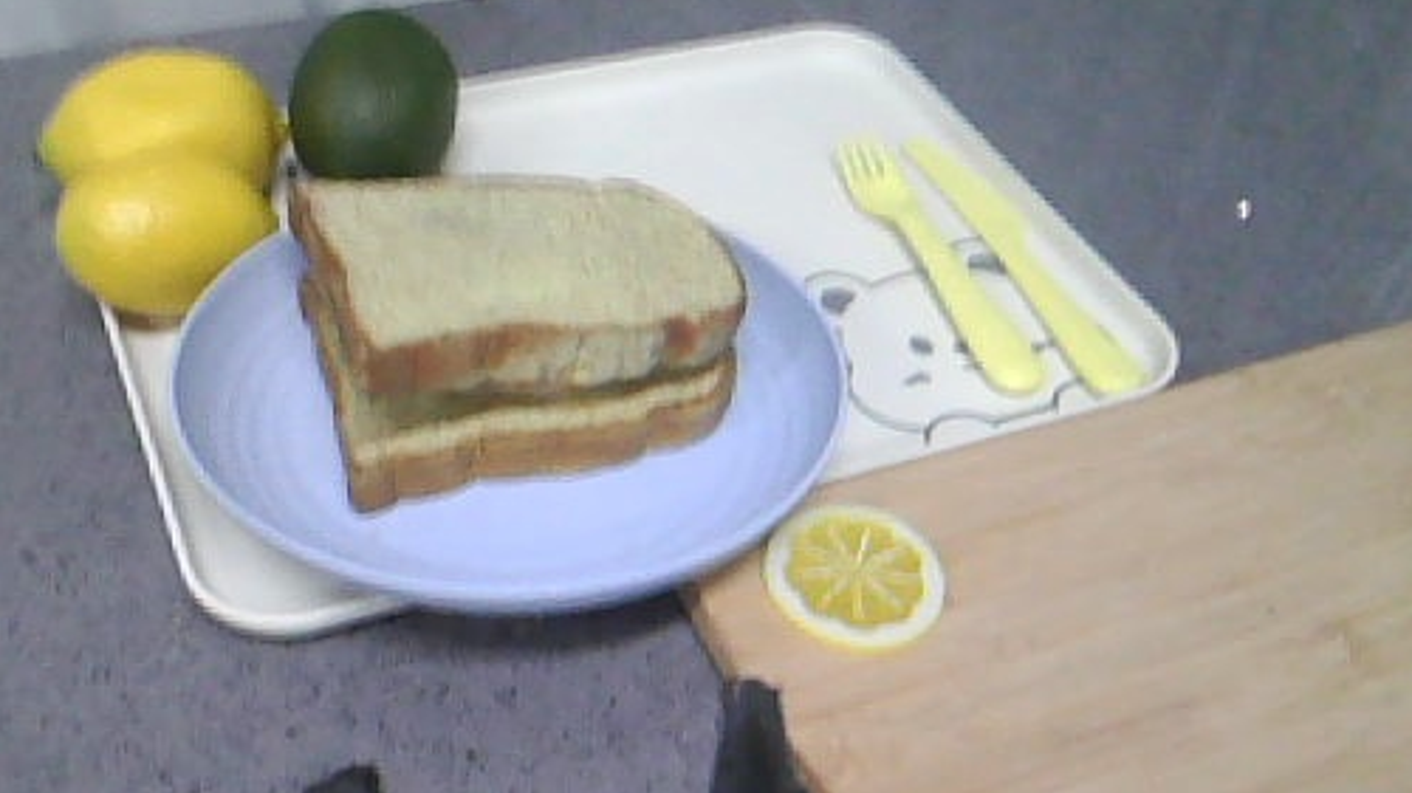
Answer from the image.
1. A scan reads the image's pixels row by row starting from the bottom. Which does it reach first, the sandwich or the lime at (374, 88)?
the sandwich
2. Scrolling through this picture from its upper end, which of the sandwich or the lime do you come across first?
the lime
